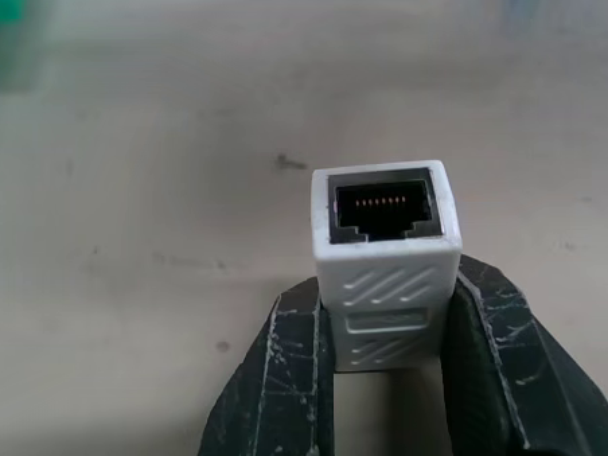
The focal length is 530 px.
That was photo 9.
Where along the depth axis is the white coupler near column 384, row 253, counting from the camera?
Close to 73 mm.
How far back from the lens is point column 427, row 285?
That's 77 mm.
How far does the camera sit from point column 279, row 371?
68 mm from the camera.
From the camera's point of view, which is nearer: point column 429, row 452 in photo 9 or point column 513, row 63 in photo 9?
That's point column 429, row 452 in photo 9.
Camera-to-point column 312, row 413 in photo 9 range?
The camera is 61 mm from point column 312, row 413 in photo 9.
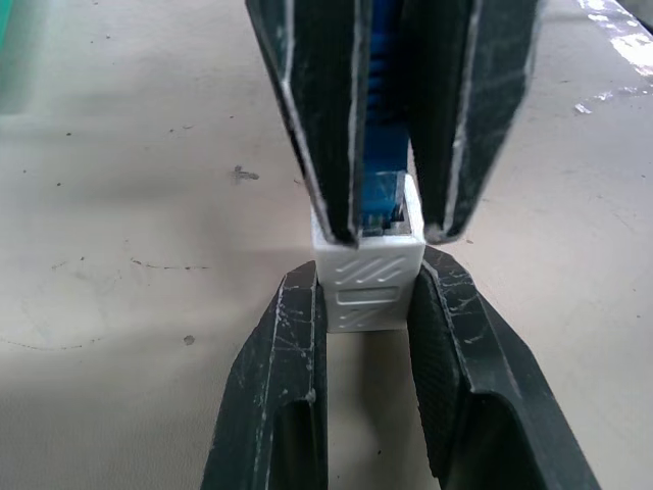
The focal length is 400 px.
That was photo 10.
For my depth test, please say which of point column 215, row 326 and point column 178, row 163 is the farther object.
That would be point column 178, row 163.
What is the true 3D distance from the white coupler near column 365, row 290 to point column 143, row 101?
Best guess: 105 mm.
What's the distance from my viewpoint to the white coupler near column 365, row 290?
Estimated at 81 mm.
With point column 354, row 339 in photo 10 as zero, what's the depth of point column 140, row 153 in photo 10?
That's about 33 mm.
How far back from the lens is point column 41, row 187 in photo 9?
Approximately 128 mm.
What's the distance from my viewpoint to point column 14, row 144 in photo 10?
About 123 mm from the camera.
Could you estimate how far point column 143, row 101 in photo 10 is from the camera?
It's 135 mm away.
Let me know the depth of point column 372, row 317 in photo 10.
Point column 372, row 317 in photo 10 sits about 88 mm away.
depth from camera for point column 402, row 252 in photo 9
Somewhere near 72 mm.
